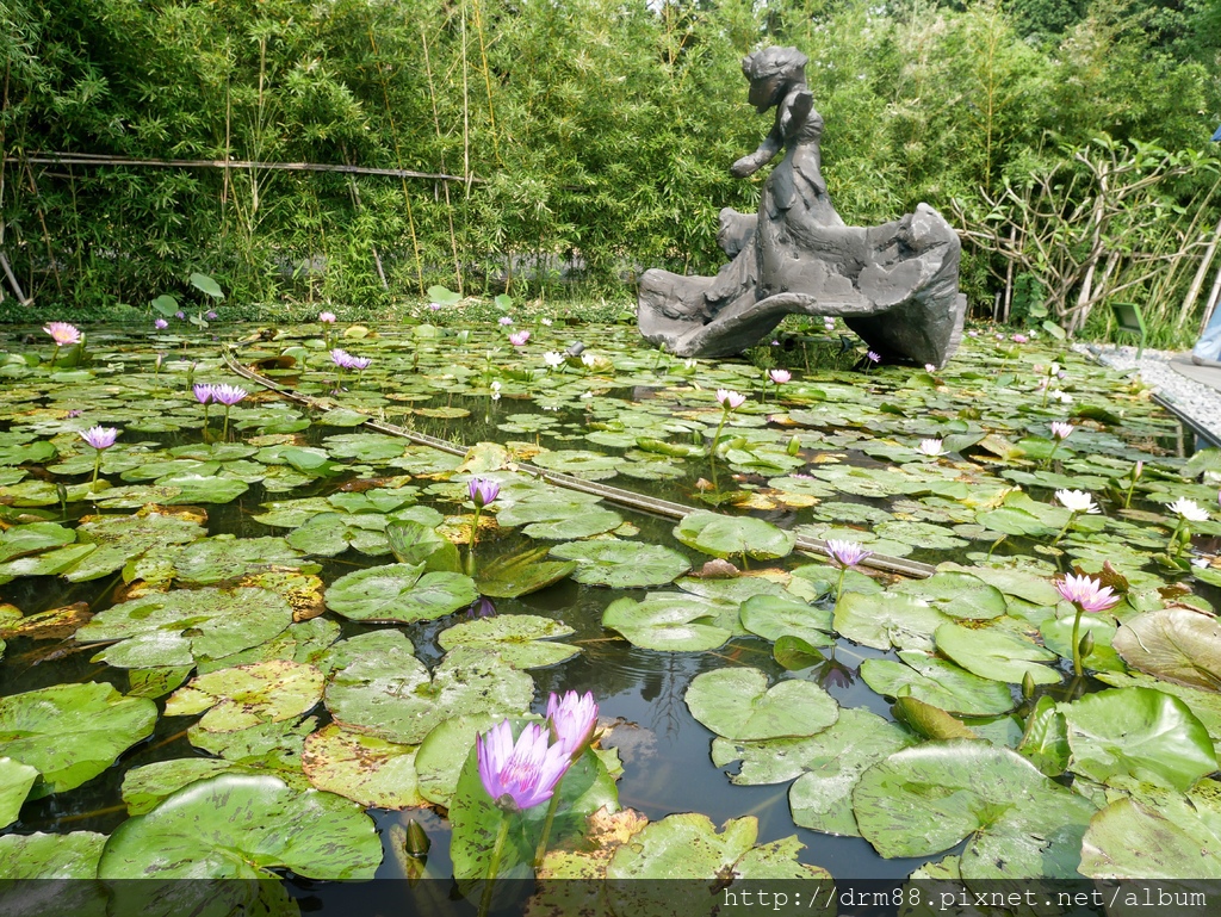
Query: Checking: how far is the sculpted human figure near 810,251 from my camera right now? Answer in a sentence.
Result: The camera is 4.92 metres from the sculpted human figure near 810,251.
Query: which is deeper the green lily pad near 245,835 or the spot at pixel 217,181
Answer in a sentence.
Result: The spot at pixel 217,181 is farther.
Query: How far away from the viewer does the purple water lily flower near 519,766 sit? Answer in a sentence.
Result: It's 0.94 metres away.
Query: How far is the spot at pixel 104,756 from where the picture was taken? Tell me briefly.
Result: Depth: 1.20 metres.
